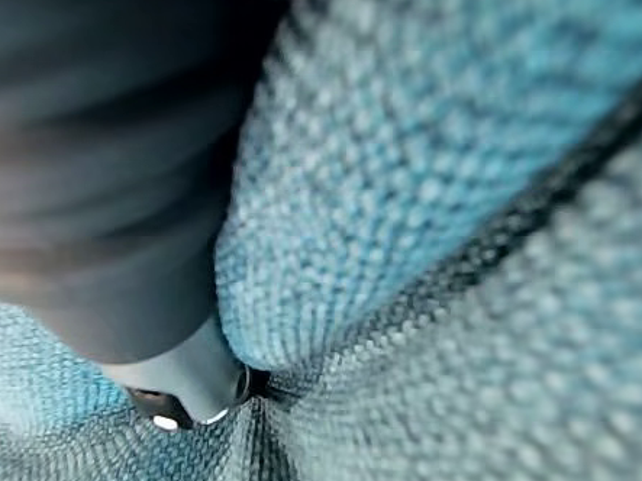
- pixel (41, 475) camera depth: 0.10 metres
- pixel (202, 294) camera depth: 0.09 metres
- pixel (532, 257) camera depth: 0.06 metres
